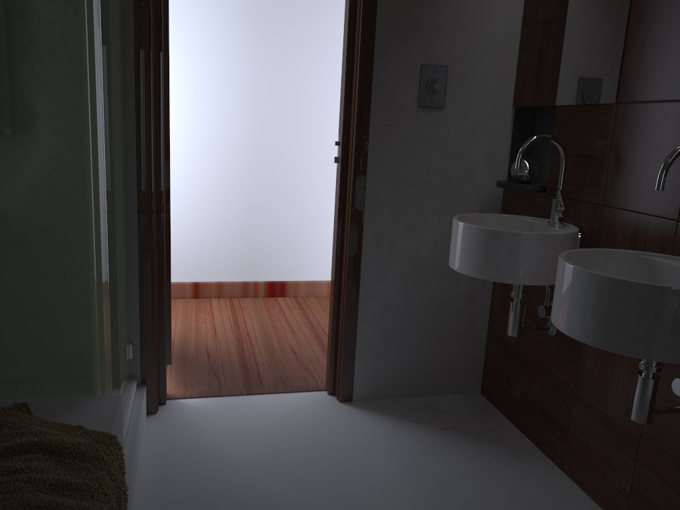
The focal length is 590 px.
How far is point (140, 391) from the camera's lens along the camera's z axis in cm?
225

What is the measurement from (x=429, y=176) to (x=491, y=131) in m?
0.32

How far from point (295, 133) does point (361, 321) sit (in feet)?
5.73

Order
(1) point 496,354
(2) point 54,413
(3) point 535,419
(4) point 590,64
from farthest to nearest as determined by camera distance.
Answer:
(1) point 496,354 > (3) point 535,419 > (4) point 590,64 > (2) point 54,413

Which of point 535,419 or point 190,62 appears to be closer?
point 535,419

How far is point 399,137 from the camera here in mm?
2337

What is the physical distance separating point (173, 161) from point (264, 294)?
1.05 m

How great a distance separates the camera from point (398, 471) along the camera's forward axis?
80.4 inches

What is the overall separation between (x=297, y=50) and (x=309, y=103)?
33cm

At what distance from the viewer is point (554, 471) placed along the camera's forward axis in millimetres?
2095

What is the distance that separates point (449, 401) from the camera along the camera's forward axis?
2.60 metres

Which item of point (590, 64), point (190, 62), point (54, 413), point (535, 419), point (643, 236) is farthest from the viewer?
point (190, 62)

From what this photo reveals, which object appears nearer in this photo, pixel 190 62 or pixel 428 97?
pixel 428 97

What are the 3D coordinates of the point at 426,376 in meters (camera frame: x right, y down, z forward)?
(0.38, 0.54, 2.61)

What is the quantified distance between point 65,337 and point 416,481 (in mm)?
1213

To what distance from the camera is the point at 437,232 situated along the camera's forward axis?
2.46 metres

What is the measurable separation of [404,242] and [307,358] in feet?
2.96

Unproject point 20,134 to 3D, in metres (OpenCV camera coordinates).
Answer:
(-0.73, -0.28, 1.35)

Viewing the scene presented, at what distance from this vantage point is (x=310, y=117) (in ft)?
12.5

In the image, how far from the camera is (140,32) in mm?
2034

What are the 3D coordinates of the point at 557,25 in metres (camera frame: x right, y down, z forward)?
(0.78, -0.83, 2.12)

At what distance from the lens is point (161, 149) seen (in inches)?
86.9
